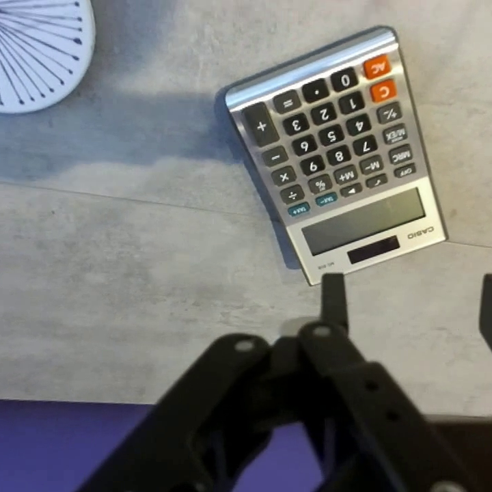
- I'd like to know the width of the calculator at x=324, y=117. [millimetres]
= 101
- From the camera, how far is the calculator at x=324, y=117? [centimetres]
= 28.6
